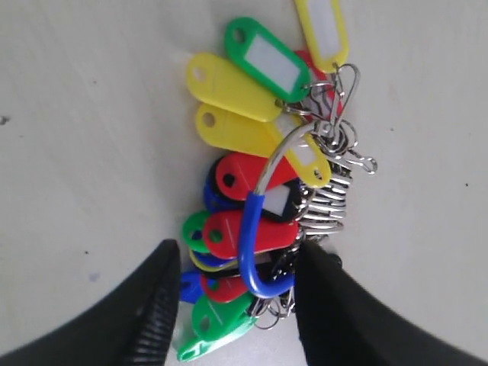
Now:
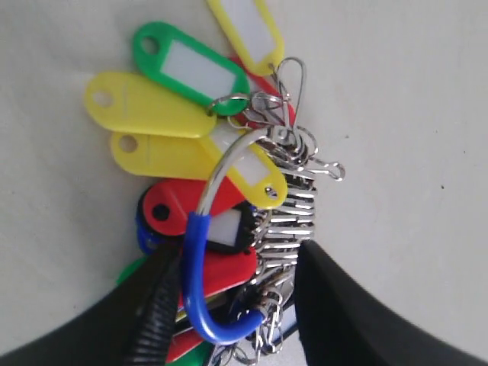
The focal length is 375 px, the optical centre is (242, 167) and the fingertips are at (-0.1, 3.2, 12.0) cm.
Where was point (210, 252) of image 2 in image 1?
[263, 217]
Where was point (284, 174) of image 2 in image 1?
[328, 160]
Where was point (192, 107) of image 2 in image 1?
[264, 93]
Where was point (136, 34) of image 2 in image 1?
[229, 25]
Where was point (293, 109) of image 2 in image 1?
[341, 106]
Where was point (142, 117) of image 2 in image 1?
[226, 94]
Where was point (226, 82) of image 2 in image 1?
[293, 75]
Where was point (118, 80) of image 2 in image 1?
[211, 61]
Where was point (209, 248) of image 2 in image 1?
[262, 214]
